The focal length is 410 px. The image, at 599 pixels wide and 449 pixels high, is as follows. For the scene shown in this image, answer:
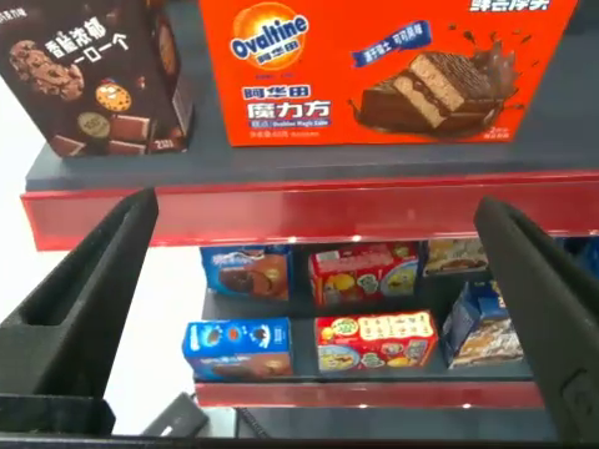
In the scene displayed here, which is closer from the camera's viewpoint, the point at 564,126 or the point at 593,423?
the point at 593,423

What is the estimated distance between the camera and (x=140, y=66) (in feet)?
0.57

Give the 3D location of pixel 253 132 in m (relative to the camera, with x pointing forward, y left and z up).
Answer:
(0.210, 0.023, 0.047)

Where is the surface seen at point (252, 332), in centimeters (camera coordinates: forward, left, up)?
(41.6, 4.8, -11.0)

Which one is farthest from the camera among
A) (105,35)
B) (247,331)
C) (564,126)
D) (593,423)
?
(247,331)

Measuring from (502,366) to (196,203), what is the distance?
16.23 inches

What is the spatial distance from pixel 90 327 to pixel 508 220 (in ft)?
0.34

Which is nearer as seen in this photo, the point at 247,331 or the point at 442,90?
the point at 442,90

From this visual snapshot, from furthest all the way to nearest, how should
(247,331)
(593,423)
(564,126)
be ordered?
(247,331) > (564,126) > (593,423)

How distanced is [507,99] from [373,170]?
6.9 cm

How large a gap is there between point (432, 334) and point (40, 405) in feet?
1.33

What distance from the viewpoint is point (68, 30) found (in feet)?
0.52

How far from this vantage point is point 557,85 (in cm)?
24.7

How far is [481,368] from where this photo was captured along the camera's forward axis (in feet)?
1.50

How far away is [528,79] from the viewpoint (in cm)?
18.6

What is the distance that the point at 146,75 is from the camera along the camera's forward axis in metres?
0.18

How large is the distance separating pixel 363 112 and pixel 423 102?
0.03 meters

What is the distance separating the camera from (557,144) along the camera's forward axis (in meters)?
0.21

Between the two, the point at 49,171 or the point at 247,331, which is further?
the point at 247,331

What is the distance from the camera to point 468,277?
52.5 centimetres

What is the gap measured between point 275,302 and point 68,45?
1.282 ft

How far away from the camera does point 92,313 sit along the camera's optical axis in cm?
8.3

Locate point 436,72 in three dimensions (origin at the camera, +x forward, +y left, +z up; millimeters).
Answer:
(185, -61, 68)
